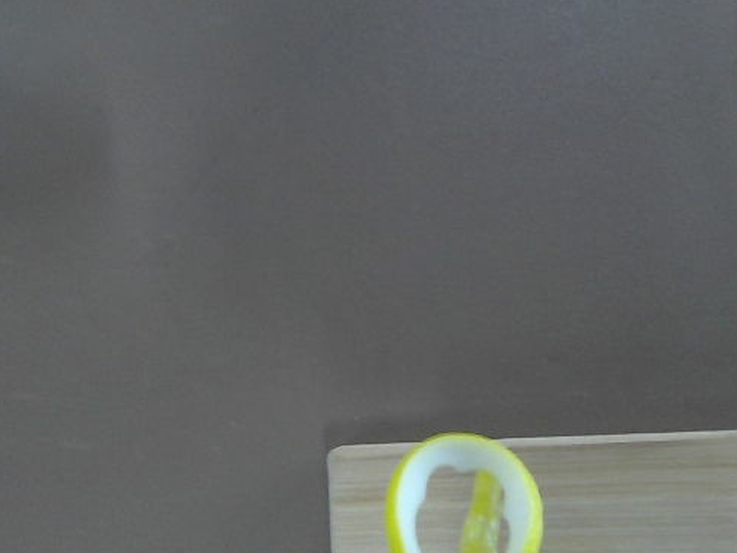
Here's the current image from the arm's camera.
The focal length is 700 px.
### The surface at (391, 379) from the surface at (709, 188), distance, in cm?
approximately 14.3 cm

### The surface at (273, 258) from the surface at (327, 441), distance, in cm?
approximately 7.9 cm

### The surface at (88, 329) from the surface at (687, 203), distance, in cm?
approximately 25.3 cm

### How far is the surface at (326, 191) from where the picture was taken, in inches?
approximately 11.7 in

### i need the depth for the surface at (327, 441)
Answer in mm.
approximately 279 mm

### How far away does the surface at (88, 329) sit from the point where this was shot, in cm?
approximately 30.9 cm

